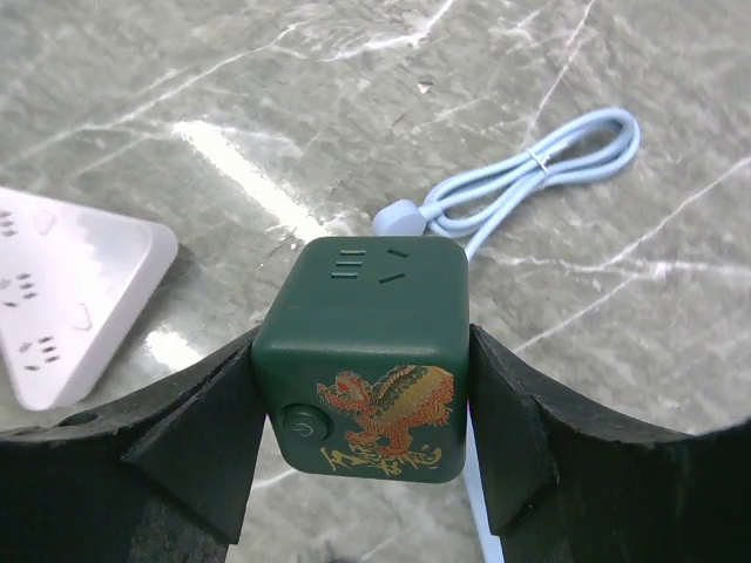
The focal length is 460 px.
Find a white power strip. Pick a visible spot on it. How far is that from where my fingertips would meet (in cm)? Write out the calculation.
Where the fingertips would meet: pixel (367, 336), depth ≈ 14.9 cm
White power strip: pixel (65, 299), depth ≈ 28.0 cm
Ahead = object depth - fingertip depth = 28.0 - 14.9 = 13.1 cm
Right of the fingertips ≈ -19.0 cm
Down from the fingertips ≈ -0.6 cm
Total distance = sqrt(ahead^2 + right^2 + down^2) = sqrt(13.1^2 + (-19.0)^2 + (-0.6)^2) = 23.1 cm
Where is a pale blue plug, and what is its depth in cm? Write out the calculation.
Pixel: (399, 221)
Edge pixels: (374, 217), (423, 217)
Size in pixels = 423 - 374 = 49 px
Physical size ≈ 3.3 cm
Distance from the camera = focal length * physical size / size in pixels = 460 * 3.3 / 49 = 31.0 cm
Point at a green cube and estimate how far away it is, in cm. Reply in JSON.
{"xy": [370, 293], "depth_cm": 12.9}
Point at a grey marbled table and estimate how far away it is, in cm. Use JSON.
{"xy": [176, 72], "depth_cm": 34.2}
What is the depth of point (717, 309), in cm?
36.1
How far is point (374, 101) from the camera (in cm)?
35.3
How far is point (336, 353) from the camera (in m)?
0.113
